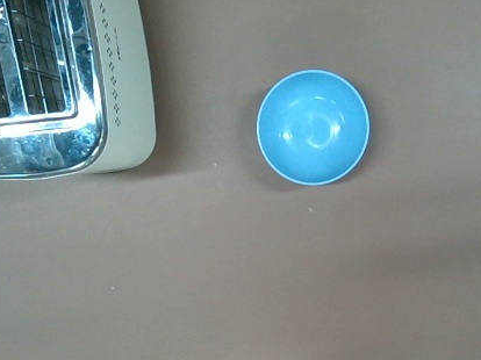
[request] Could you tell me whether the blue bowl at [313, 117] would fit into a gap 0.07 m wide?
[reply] no
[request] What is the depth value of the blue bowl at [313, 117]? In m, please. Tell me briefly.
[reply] Looks like 0.565 m.
